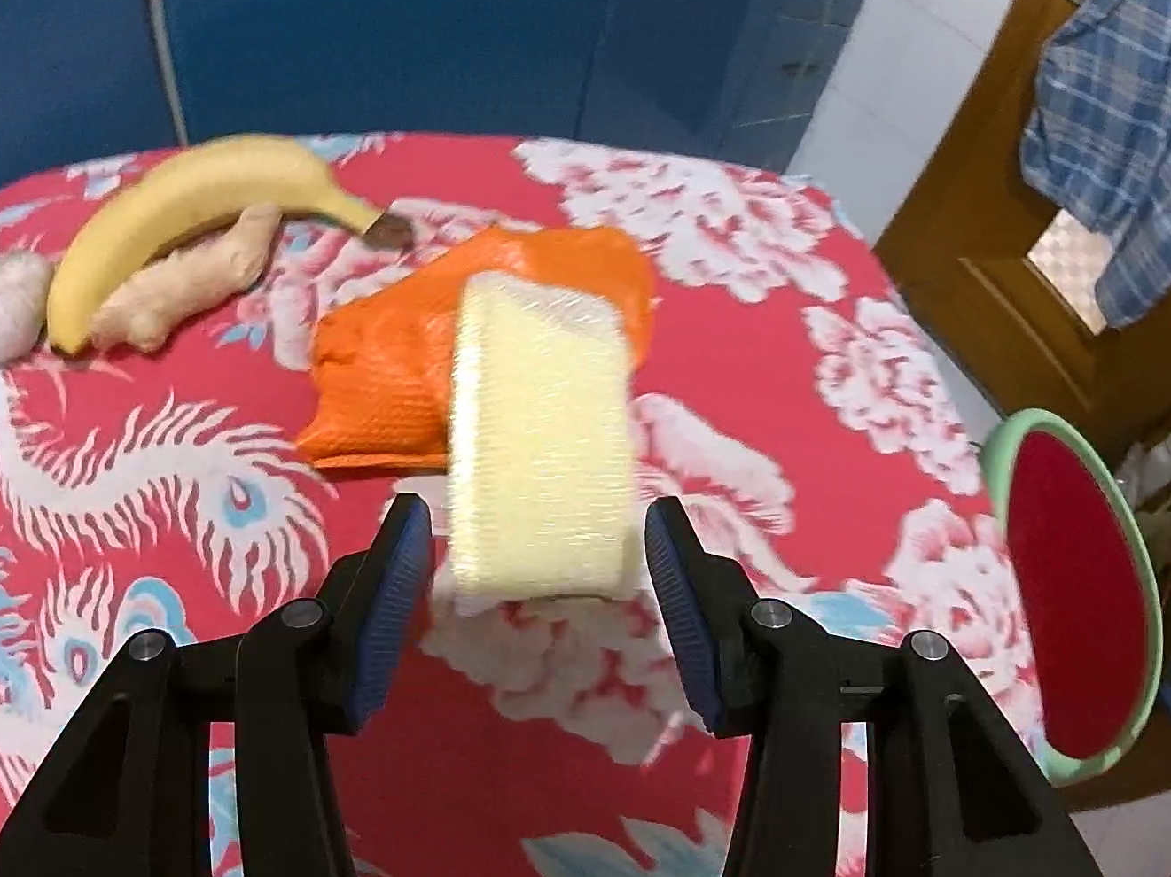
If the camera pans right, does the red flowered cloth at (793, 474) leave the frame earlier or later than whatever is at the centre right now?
later
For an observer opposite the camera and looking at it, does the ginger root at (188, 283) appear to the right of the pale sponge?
yes
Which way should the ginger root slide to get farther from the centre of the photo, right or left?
left
